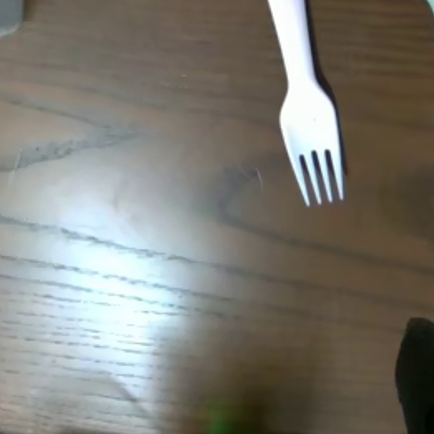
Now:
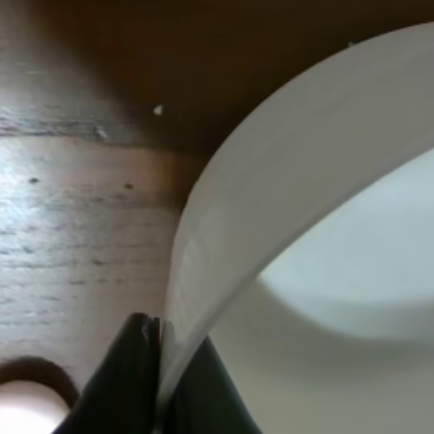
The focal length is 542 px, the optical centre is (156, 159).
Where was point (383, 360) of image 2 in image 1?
out of view
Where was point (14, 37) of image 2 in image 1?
out of view
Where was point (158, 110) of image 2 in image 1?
out of view
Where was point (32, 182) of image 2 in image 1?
out of view
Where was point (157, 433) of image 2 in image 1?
on the gripper
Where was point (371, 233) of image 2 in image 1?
out of view
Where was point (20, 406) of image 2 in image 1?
out of view
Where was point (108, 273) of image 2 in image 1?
out of view
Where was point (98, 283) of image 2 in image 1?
out of view
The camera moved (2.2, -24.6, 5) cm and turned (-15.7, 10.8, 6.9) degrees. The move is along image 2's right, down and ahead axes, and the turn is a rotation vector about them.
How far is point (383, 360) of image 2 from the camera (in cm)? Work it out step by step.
In image 1: out of view, so can't triangulate
Depth by eye ≈ 13.2 cm
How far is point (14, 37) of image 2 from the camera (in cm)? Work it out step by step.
In image 1: out of view, so can't triangulate
Depth by eye ≈ 9.2 cm
